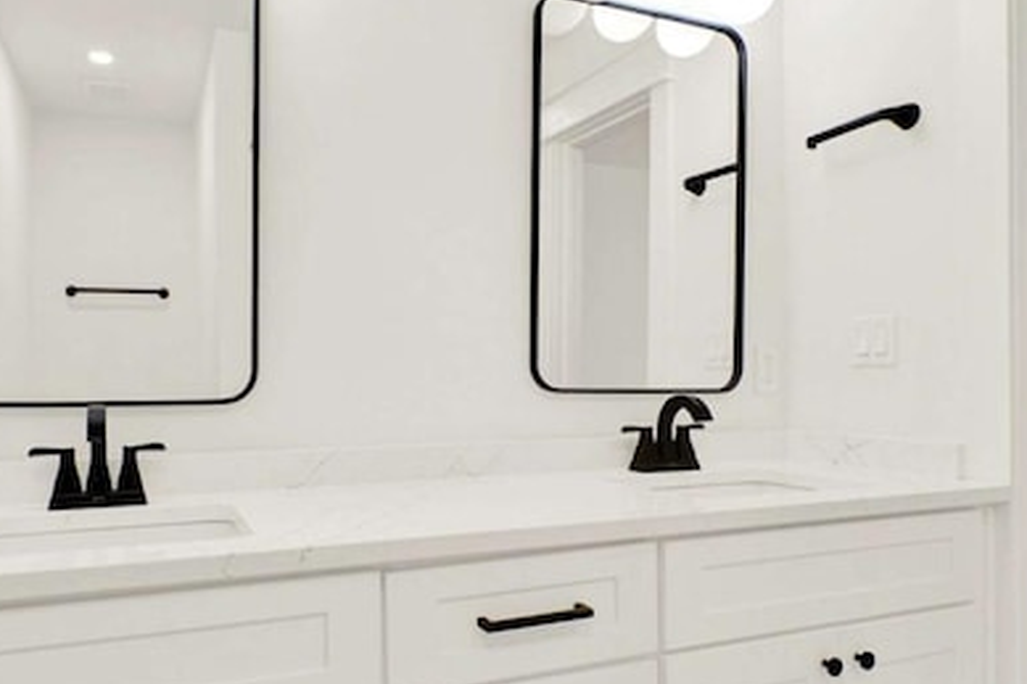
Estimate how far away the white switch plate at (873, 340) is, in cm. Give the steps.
Edge pixels: (873, 315), (873, 367)
Real size ~ 11.6 cm
Size in pixels = 367 - 315 = 52 px
Focal length ~ 840 px
Distance = focal length * real size / size in pixels = 840 * 11.6 / 52 = 187.4 cm
